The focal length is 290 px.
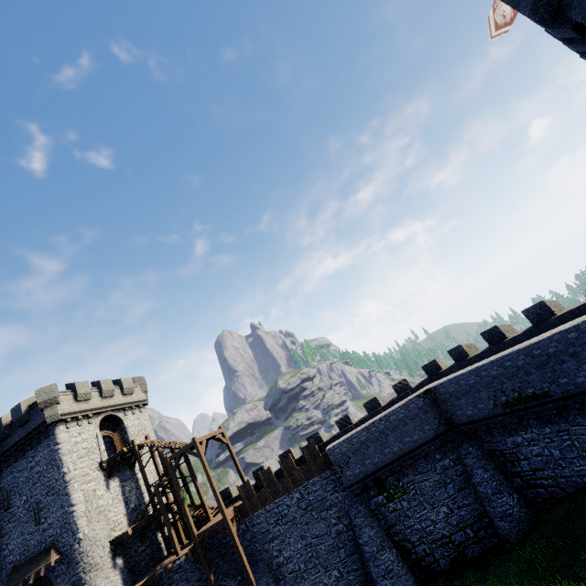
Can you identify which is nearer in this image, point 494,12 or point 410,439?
point 494,12

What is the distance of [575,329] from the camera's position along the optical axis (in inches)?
491

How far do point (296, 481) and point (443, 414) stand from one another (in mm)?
11397

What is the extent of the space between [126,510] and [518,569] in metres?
28.5

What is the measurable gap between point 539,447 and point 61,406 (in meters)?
35.0

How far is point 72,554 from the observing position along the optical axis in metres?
21.8

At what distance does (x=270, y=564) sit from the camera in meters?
20.8

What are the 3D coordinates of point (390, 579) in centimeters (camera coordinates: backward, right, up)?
(-1717, 572, -1677)

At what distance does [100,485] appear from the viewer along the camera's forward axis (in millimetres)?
25094

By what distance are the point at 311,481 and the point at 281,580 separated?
6.81 m

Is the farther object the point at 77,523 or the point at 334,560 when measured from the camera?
the point at 77,523

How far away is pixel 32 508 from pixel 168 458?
11.9 m

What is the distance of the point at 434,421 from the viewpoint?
18906mm

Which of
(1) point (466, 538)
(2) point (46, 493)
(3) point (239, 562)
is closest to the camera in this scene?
(1) point (466, 538)

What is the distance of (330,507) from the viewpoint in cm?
2030

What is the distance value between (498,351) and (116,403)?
34696mm

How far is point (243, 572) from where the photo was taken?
21.2 meters

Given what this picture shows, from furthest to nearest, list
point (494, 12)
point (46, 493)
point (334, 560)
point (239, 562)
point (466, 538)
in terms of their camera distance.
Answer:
point (46, 493) > point (239, 562) > point (334, 560) > point (466, 538) > point (494, 12)

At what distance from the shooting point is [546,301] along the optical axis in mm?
16672

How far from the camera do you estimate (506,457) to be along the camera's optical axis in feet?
55.1

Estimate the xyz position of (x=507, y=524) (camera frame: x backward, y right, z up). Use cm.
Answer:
(-1584, 1160, -1250)

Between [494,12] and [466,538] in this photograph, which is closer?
[494,12]

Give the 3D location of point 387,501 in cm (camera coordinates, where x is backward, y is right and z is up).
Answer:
(-1930, 624, -1372)
